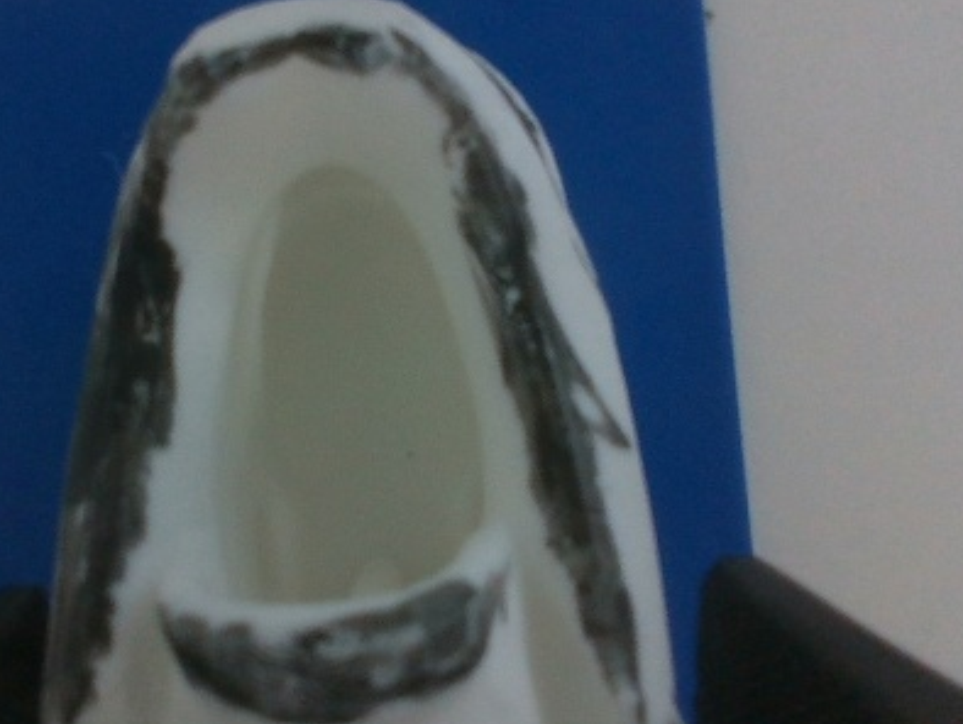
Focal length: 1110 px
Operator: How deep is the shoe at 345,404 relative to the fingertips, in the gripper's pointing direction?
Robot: About 0.007 meters.
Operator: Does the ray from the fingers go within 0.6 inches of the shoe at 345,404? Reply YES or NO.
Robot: NO.
